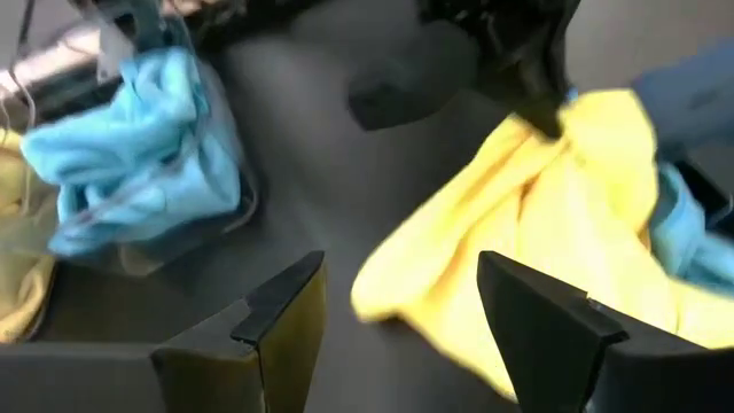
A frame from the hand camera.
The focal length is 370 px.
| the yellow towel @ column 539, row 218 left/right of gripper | right |
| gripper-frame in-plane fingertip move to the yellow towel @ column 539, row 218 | 8.9 cm to the right, 2.3 cm down |
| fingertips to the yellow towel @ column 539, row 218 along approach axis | 10.6 cm |
